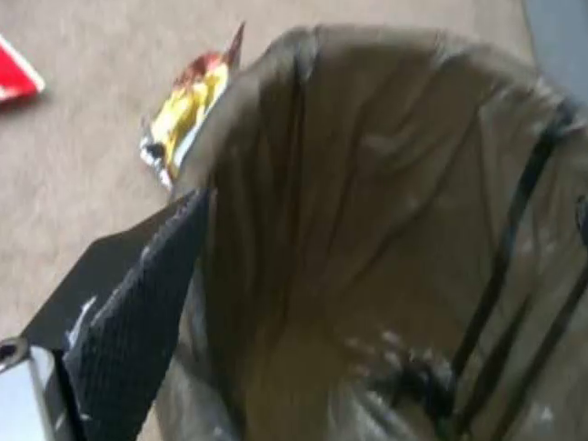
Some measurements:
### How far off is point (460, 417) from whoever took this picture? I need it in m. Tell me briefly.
The depth of point (460, 417) is 0.338m.

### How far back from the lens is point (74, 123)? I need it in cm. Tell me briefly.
The distance between the lens and point (74, 123) is 51.0cm.

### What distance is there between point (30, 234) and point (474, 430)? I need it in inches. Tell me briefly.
The direct distance between point (30, 234) and point (474, 430) works out to 16.0in.

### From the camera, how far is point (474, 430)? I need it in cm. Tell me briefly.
The distance between the lens and point (474, 430) is 33.0cm.

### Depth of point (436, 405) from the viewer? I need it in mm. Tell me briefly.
From where the picture was taken, point (436, 405) is about 347mm away.

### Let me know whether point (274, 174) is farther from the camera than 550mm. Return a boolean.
False

